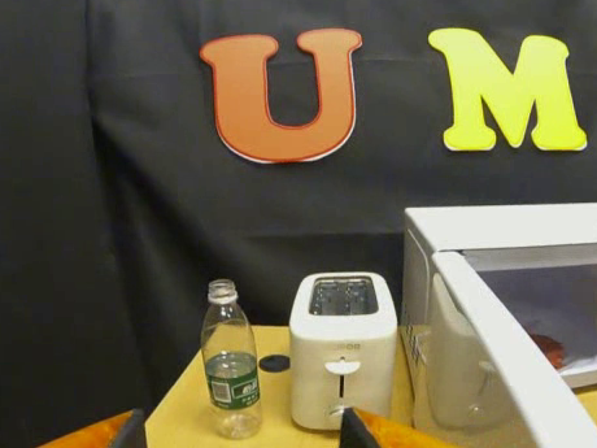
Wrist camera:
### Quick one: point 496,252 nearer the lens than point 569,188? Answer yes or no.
Yes.

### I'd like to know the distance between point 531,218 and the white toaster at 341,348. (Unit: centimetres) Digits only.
33.3

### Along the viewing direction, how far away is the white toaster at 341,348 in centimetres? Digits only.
39.5

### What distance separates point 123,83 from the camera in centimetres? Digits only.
69.3

